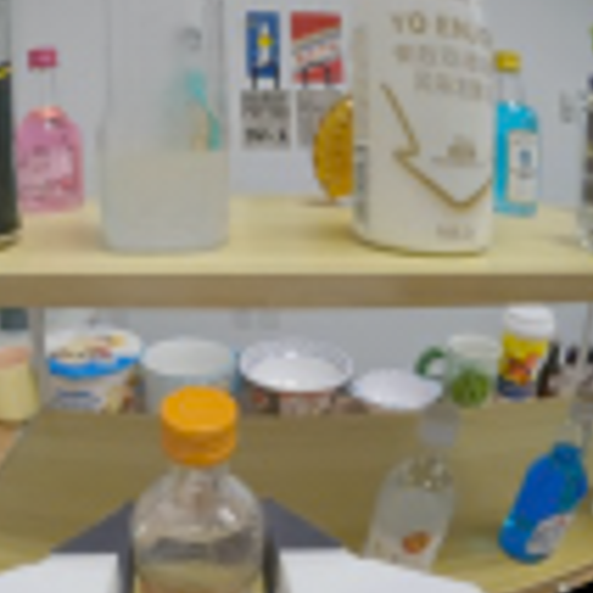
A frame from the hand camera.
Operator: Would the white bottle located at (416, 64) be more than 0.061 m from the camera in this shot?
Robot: Yes.
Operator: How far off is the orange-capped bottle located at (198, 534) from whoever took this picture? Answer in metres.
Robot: 0.096
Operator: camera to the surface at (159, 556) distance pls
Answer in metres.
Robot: 0.096
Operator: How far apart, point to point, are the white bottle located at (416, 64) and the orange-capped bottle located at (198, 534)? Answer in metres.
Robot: 0.143
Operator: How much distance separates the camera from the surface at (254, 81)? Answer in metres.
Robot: 1.802
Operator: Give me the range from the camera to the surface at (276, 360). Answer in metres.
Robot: 0.658
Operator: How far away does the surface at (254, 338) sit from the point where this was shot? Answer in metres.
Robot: 2.110
